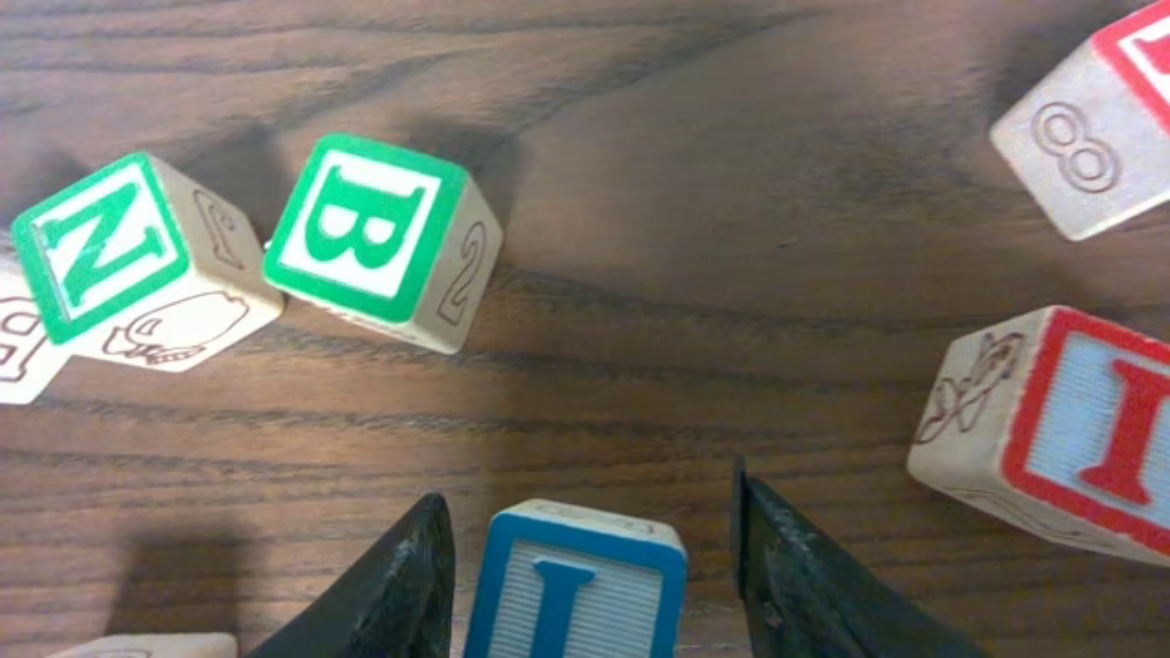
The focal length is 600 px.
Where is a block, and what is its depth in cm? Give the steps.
Location: (388, 238)
Endpoints: (291, 199), (487, 276)
Size in pixels = √((487 - 291)² + (276 - 199)²) = 211 px
Actual size ≈ 3.9 cm
Depth = focal length × actual size / size in pixels = 600 × 3.9 / 211 = 11.1 cm
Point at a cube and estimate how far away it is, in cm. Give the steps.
Location: (136, 245)
Endpoints: (92, 176), (195, 363)
Size in pixels = √((195 - 92)² + (363 - 176)²) = 213 px
Actual size ≈ 4.1 cm
Depth = focal length × actual size / size in pixels = 600 × 4.1 / 213 = 11.5 cm
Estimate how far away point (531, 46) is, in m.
0.145
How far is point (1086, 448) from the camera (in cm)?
8.4
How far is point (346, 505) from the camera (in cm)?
12.3
